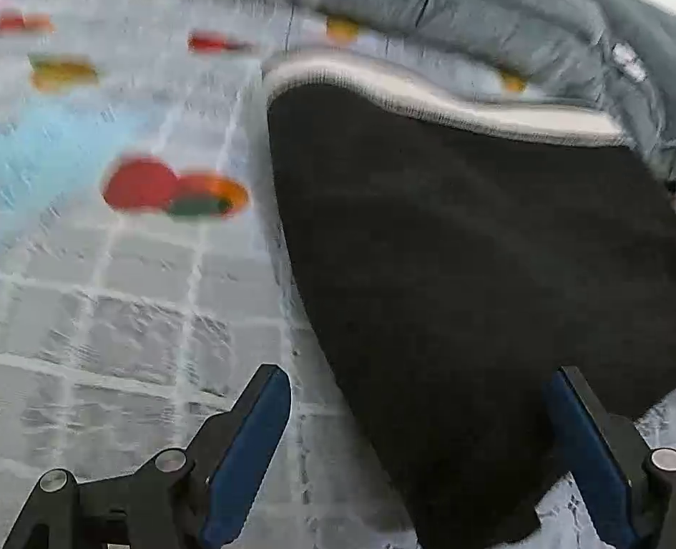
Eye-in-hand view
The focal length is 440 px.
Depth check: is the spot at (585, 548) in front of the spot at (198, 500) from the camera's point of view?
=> no
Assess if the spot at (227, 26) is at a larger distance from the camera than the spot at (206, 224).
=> yes
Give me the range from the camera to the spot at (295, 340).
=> approximately 18.0 cm
